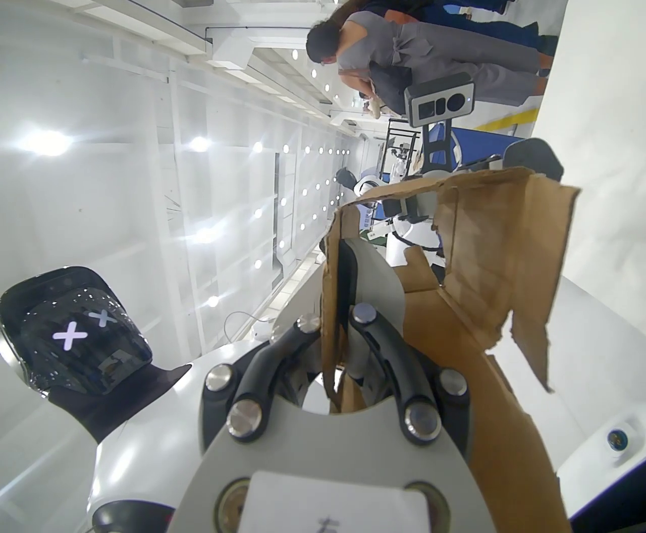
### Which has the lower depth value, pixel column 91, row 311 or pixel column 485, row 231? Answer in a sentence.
In this photo, of pixel column 91, row 311 and pixel column 485, row 231, the one closer to the camera is pixel column 485, row 231.

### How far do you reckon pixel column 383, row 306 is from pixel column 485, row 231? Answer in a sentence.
In the real scene, pixel column 383, row 306 and pixel column 485, row 231 are separated by 0.077 m, point to point.

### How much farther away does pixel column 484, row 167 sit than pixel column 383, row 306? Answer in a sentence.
Pixel column 484, row 167 sits deeper in the scene than pixel column 383, row 306, by 0.129 m.

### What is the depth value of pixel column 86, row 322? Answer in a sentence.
The distance between the camera and pixel column 86, row 322 comes out to 0.318 m.

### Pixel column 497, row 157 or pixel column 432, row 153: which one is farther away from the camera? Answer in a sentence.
Out of pixel column 497, row 157 and pixel column 432, row 153, the one further from the camera is pixel column 432, row 153.

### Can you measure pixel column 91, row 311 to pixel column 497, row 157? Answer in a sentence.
The vector from pixel column 91, row 311 to pixel column 497, row 157 has a length of 0.560 m.

